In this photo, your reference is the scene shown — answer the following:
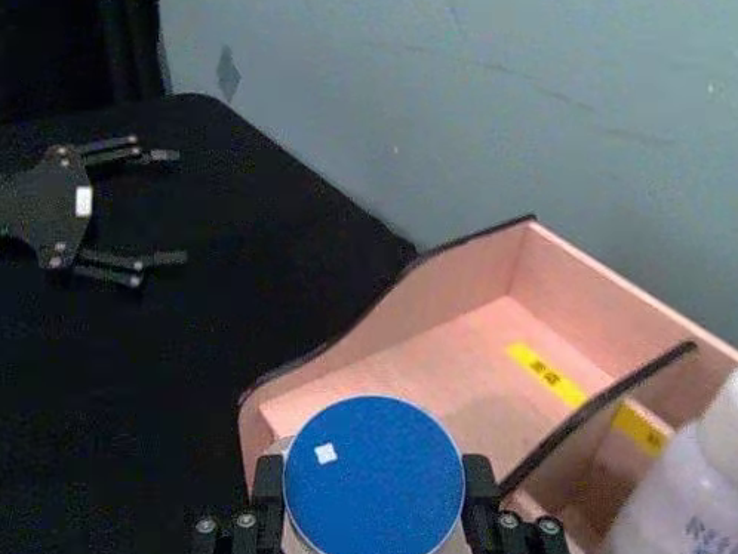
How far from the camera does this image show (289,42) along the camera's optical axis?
24.41 inches

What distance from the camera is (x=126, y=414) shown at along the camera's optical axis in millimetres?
376

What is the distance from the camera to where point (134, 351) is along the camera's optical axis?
42.2 centimetres

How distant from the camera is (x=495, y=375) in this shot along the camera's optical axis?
0.31 meters

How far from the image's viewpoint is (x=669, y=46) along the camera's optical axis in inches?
12.56

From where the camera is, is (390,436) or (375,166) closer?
(390,436)

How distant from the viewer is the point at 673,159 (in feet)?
1.11

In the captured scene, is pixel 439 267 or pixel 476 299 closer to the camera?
pixel 439 267

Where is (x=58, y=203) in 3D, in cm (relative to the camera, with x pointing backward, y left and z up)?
(-32.1, 17.4, 4.1)

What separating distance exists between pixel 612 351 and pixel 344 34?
14.98 inches

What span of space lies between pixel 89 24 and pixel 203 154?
1.190 feet

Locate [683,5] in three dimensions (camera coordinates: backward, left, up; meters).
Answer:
(-0.307, -0.161, 0.139)

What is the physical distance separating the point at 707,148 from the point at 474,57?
175 millimetres

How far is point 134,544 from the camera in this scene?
0.31 meters

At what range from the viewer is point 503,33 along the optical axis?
401 millimetres

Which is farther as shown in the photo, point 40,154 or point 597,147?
point 40,154

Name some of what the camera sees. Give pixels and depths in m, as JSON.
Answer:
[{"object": "watermelon frost", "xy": [374, 480], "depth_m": 0.149}]

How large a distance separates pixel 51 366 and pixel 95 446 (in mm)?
85
